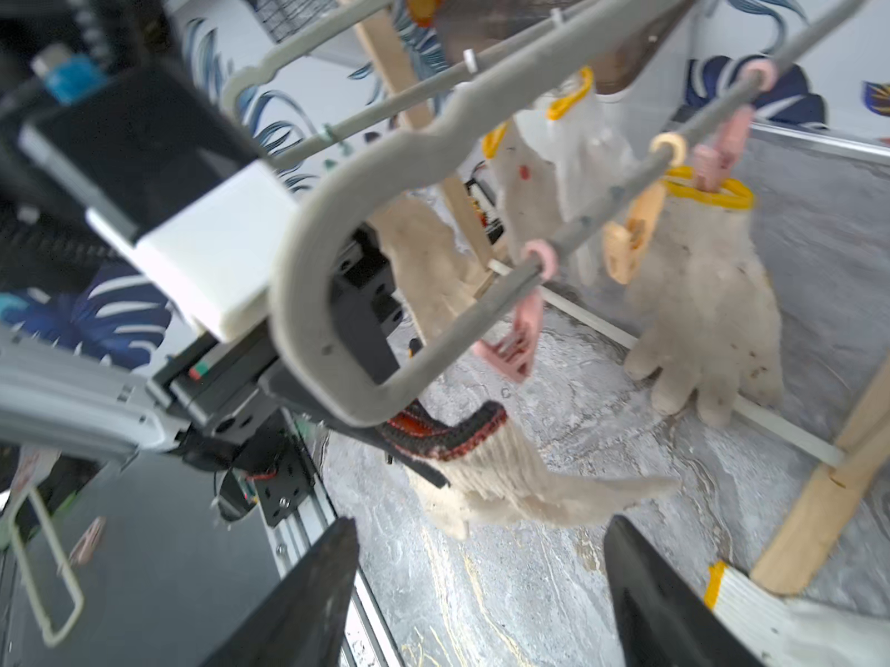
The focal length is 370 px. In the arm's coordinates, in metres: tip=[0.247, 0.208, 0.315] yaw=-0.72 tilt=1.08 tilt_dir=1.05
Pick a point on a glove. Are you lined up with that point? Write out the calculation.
Glove: at (693, 248)
Where the gripper would land, going straight down: (599, 577)
Offset right in the picture ≈ 0.110 m
Offset up in the picture ≈ 0.182 m
Picture right, in the arm's axes = (cos(yaw), sin(yaw)) = (cos(-0.72), sin(-0.72)) = (0.752, -0.659)
Picture up, in the arm's axes = (-sin(yaw), cos(yaw)) = (0.659, 0.752)
Move = offset right × picture right + offset up × picture up = 0.110 × (0.752, -0.659) + 0.182 × (0.659, 0.752) = (0.203, 0.064) m
Goal = tip + move = (0.247, 0.208) + (0.203, 0.064) = (0.450, 0.272) m
Length of the move = √(0.203² + 0.064²) = 0.213 m
Lined up (within 0.02 m)? 0.213 ≥ 0.02, so no
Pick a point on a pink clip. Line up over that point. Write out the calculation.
Pink clip: at (715, 158)
Where the gripper would land, going straight down: (599, 577)
Offset right in the picture ≈ 0.113 m
Offset up in the picture ≈ 0.176 m
Picture right, in the arm's axes = (cos(yaw), sin(yaw)) = (cos(-0.72), sin(-0.72)) = (0.752, -0.659)
Picture up, in the arm's axes = (-sin(yaw), cos(yaw)) = (0.659, 0.752)
Move = offset right × picture right + offset up × picture up = 0.113 × (0.752, -0.659) + 0.176 × (0.659, 0.752) = (0.201, 0.058) m
Goal = tip + move = (0.247, 0.208) + (0.201, 0.058) = (0.448, 0.266) m
Length of the move = √(0.201² + 0.058²) = 0.209 m
Lined up to begin with (within 0.02 m)? 0.209 ≥ 0.02, so no
